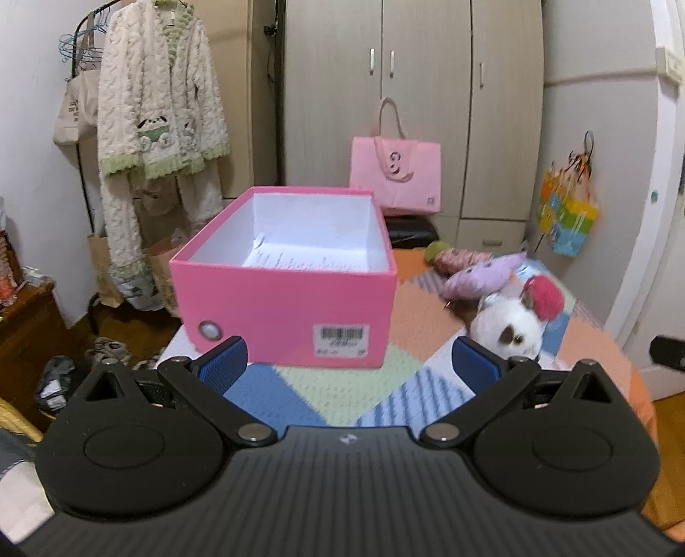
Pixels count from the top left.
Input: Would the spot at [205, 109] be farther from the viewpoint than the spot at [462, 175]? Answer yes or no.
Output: No
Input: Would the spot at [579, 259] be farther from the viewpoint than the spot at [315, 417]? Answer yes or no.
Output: Yes
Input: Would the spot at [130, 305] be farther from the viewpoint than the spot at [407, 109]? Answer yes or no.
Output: Yes
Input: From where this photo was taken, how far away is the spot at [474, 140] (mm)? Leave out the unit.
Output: 1124
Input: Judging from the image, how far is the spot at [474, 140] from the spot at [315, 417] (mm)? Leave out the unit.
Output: 1195
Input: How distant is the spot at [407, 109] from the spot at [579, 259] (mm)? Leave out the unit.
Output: 828
